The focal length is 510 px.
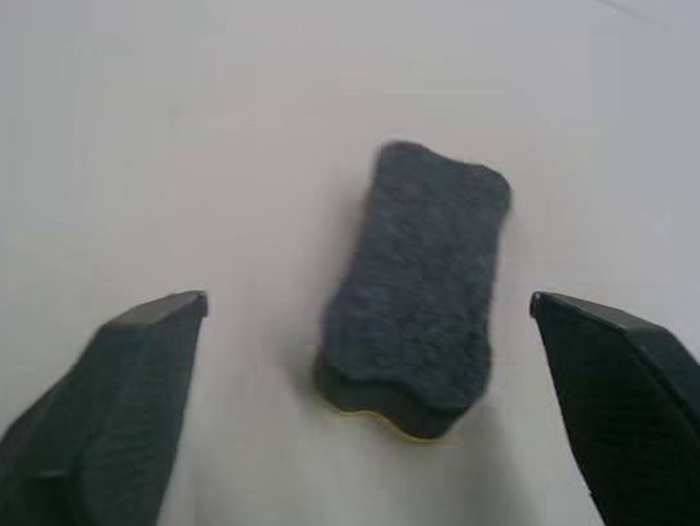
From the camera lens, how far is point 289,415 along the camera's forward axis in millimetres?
108

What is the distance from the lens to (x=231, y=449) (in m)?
0.101

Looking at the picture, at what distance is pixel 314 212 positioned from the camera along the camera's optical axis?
0.141m

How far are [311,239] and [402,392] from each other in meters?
0.052

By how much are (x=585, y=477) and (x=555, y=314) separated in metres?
0.027

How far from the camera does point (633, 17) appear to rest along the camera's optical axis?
240 mm

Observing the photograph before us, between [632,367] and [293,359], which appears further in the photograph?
[293,359]

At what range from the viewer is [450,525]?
10.0cm

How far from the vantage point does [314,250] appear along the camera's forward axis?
13.3cm

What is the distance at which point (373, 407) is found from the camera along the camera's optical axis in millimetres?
106

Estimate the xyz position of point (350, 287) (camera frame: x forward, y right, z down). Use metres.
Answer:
(0.107, 0.000, 0.005)

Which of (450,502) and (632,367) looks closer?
(632,367)

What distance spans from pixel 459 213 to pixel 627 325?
0.188ft

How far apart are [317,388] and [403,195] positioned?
1.99 inches

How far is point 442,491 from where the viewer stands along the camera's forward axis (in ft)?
0.341

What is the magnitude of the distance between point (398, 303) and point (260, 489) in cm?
4.6

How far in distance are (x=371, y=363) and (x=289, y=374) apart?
0.024m

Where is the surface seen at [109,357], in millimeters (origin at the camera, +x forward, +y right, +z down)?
(64, -31, 12)

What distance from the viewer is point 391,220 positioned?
121mm

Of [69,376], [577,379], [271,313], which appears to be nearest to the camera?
[69,376]

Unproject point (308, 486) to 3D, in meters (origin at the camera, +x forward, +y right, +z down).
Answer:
(0.101, -0.008, 0.044)

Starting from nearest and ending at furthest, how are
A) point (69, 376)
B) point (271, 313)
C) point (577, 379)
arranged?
point (69, 376)
point (577, 379)
point (271, 313)
